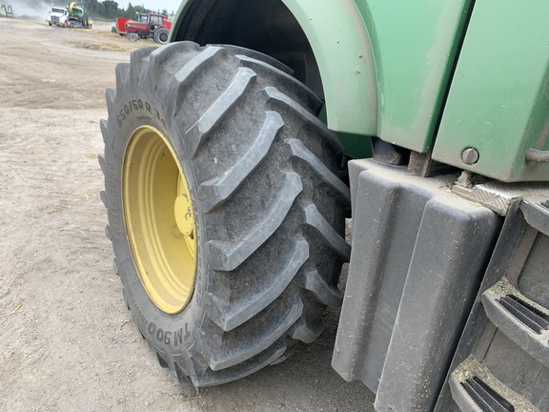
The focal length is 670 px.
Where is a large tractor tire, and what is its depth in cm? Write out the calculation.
Position in the image: (222, 208)
Opposite edges: (196, 45), (248, 374)
Size in pixels = sqrt((248 - 196)^2 + (374 - 45)^2) = 333 px
Real size: about 133.2 cm
Depth = focal length * real size / size in pixels = 670 * 133.2 / 333 = 268.0 cm
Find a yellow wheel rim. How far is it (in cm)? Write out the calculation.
Position in the image: (158, 219)
Opposite edges: (143, 126), (173, 313)
Size in pixels = sqrt((173 - 143)^2 + (313 - 126)^2) = 189 px
Real size: about 100.0 cm
Depth = focal length * real size / size in pixels = 670 * 100.0 / 189 = 354.5 cm
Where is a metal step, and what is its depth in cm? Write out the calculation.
Position in the image: (518, 319)
Opposite edges: (491, 287), (548, 366)
Size in pixels = sqrt((548 - 491)^2 + (366 - 287)^2) = 97 px
Real size: about 30.5 cm
Depth = focal length * real size / size in pixels = 670 * 30.5 / 97 = 210.7 cm
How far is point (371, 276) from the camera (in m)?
2.373
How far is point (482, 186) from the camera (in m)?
2.145
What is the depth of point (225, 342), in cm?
273.1
